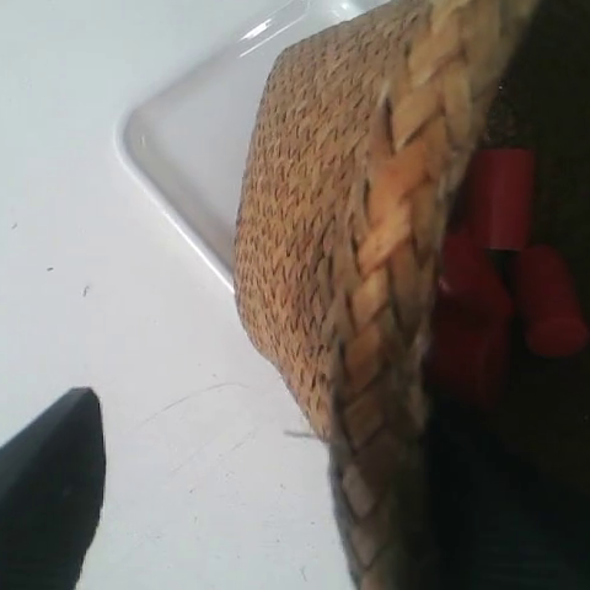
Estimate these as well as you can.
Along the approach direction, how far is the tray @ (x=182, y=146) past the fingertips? approximately 269 mm
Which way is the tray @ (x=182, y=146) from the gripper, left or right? left
